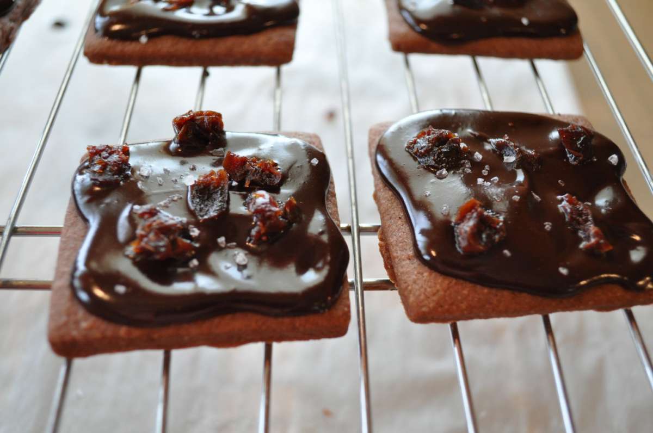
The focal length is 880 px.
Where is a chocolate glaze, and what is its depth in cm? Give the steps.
Position in the image: (216, 271)
Endpoints: (79, 251), (338, 232)
Span in the image = sqrt((338 - 79)^2 + (251 - 232)^2) = 260 px
True span ≈ 5.3 cm
Distance from the camera = focal length * true span / span in the image = 880 * 5.3 / 260 = 17.9 cm
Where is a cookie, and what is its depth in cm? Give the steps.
Position in the image: (208, 331)
Endpoints: (51, 313), (349, 308)
Span in the image = sqrt((349 - 51)^2 + (313 - 308)^2) = 298 px
True span ≈ 6.1 cm
Distance from the camera = focal length * true span / span in the image = 880 * 6.1 / 298 = 18.0 cm
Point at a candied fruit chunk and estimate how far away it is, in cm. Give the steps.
Position in the image: (160, 237)
Endpoints: (136, 231), (197, 246)
Span in the image = sqrt((197 - 136)^2 + (246 - 231)^2) = 63 px
True span ≈ 1.3 cm
Distance from the camera = focal length * true span / span in the image = 880 * 1.3 / 63 = 18.2 cm
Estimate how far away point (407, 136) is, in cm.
20.8
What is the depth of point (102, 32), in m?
0.229
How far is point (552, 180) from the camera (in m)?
0.201
